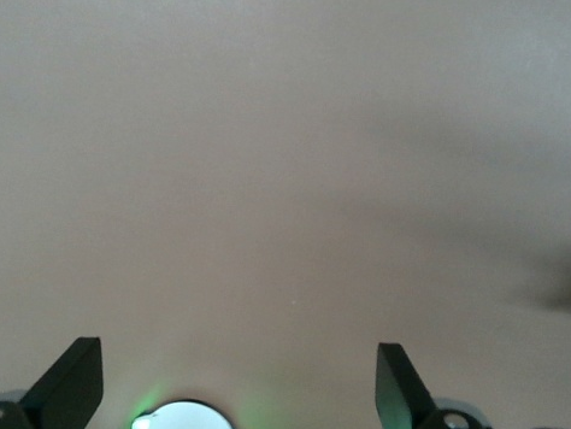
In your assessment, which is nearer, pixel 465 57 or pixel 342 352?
pixel 465 57

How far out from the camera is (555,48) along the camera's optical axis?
20.91 inches

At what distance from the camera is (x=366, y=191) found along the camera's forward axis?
60.5cm

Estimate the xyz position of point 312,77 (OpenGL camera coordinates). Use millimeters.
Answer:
(32, 165, -558)

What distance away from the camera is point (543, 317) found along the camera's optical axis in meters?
0.66

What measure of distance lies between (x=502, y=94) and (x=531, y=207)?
0.15 meters

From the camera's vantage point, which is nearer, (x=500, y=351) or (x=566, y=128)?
(x=566, y=128)

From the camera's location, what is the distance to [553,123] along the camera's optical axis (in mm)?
562

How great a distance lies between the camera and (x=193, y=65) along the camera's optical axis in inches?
22.11

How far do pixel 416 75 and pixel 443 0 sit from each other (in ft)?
0.28

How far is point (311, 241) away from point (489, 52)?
0.32m

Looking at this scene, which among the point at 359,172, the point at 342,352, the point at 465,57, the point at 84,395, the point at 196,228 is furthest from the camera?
the point at 342,352

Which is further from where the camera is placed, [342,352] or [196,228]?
[342,352]

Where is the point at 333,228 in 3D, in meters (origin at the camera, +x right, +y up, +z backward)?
(0.063, -0.018, -0.627)

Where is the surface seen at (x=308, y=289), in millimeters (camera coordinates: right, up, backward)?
(33, -105, -663)

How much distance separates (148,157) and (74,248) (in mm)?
187

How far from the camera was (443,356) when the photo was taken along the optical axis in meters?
0.69

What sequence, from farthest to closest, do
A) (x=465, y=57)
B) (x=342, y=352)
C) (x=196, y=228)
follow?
(x=342, y=352) → (x=196, y=228) → (x=465, y=57)

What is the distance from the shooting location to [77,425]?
0.13 meters

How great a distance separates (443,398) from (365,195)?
0.34 metres

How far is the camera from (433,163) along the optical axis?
58.7 cm

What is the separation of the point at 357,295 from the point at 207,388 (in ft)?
0.93

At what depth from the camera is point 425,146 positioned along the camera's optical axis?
22.83 inches
